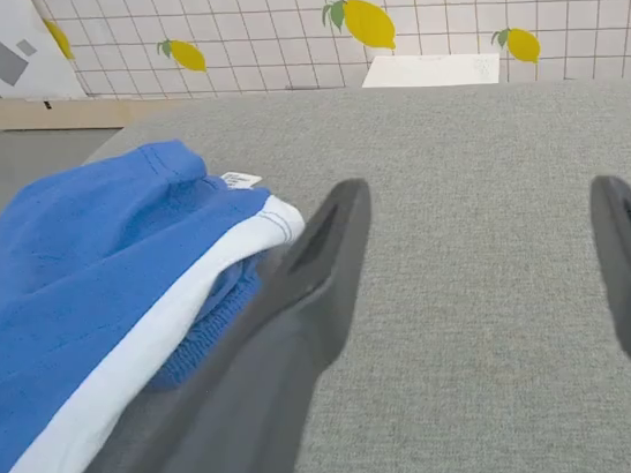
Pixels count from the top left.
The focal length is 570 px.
Estimate depth: pixel (310, 285).
1. 17.7 cm
2. 35.5 cm
3. 8.8 cm
=> 3
What distance is pixel (374, 397) from the camera at?
1. 13.3 cm
2. 24.7 cm
3. 3.9 cm
4. 7.2 cm
=> 2
What's the depth to pixel (24, 21)?
1. 108.1 cm
2. 169.8 cm
=> 1
What depth would a depth sensor at the camera report for pixel (14, 260)?
1. 99.1 cm
2. 51.9 cm
3. 27.2 cm
4. 189.3 cm
=> 3
Pixel (291, 366) or pixel (183, 340), farther from camera?
1. pixel (291, 366)
2. pixel (183, 340)
=> 2
